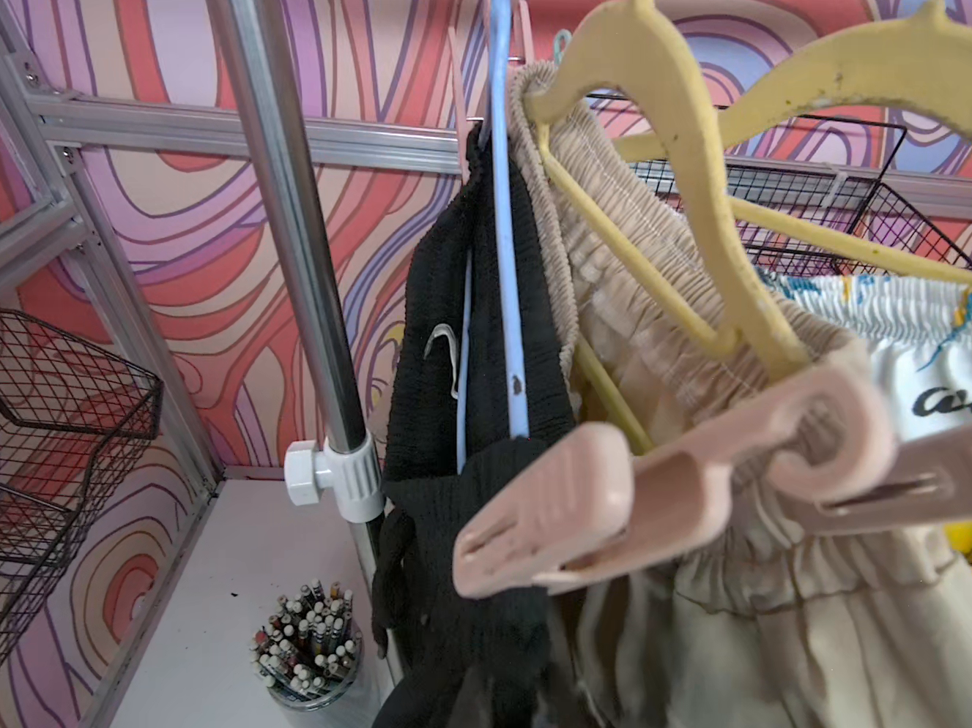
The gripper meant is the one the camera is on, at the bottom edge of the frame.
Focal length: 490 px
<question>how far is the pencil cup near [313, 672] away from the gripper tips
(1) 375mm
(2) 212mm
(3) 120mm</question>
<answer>1</answer>
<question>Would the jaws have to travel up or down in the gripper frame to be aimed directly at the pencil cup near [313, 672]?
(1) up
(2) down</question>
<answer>2</answer>
